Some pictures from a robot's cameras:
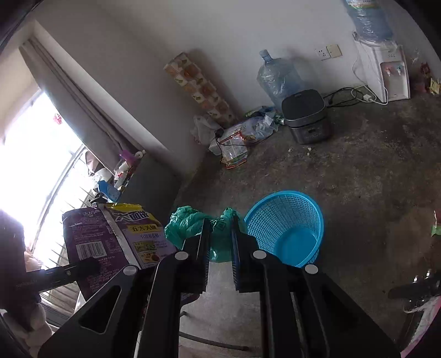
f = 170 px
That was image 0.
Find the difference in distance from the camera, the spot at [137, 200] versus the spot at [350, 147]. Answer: ~48.4 cm.
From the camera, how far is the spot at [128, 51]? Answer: ~96.1 cm.
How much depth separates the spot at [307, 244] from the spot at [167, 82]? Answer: ~70.9 cm.
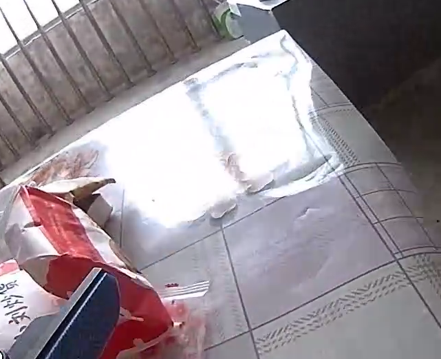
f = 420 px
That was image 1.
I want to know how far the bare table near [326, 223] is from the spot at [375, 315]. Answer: ~8.4 cm.
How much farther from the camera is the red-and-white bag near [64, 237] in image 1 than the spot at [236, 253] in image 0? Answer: 18.4 cm.
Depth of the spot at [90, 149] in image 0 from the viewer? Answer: ~111.1 cm.
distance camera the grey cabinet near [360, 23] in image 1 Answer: ~109.9 cm.
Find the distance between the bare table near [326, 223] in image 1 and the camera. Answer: ~28.2 cm.
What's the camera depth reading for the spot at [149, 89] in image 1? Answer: ~232.8 cm.
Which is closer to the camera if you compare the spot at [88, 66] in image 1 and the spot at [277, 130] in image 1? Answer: The spot at [277, 130] in image 1.
